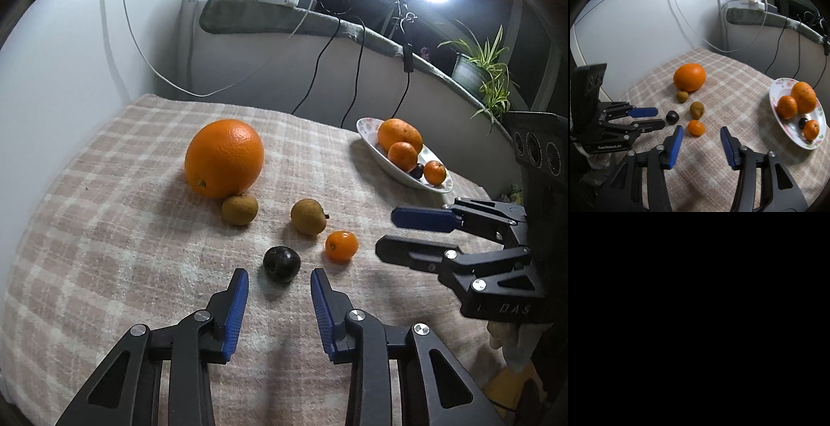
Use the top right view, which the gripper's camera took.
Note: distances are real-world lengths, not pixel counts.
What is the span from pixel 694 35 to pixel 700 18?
85mm

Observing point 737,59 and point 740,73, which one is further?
point 737,59

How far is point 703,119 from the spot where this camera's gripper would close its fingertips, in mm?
52

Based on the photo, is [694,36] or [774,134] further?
[694,36]

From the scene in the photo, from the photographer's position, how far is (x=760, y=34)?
27.0 cm

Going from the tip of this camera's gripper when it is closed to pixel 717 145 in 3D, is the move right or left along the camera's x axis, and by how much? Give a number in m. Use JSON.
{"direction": "right", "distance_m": 0.025}

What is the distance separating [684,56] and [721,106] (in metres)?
0.28

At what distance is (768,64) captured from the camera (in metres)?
0.32

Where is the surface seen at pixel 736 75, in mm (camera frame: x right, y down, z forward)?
(94, -75, 248)

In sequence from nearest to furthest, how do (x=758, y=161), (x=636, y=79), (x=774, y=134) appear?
(x=758, y=161)
(x=774, y=134)
(x=636, y=79)

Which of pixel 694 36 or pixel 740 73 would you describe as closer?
pixel 740 73

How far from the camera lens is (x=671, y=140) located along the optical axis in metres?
0.09

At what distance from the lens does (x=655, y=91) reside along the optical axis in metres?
0.25

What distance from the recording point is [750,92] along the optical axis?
0.673 feet

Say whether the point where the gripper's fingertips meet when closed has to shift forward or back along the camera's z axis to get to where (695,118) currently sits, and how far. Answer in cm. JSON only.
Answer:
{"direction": "forward", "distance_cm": 4.8}

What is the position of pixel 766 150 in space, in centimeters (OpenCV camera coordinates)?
(10.6, 7.6, 12.3)

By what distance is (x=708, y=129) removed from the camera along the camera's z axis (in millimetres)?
167

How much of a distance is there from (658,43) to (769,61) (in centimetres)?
44.3

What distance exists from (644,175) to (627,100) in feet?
0.75

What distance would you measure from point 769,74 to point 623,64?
0.58 m

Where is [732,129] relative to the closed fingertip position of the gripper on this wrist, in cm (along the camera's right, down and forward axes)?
(5.2, 0.9, 3.0)

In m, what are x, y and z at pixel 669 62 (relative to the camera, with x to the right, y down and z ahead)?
(-0.121, -0.157, 0.357)

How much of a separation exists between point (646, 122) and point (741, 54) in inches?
18.93

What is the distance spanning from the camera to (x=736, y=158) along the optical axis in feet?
0.22

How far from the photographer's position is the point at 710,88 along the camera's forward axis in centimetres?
23.1

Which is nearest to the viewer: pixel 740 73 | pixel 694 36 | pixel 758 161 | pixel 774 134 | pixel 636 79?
pixel 758 161

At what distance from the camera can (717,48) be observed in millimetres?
475
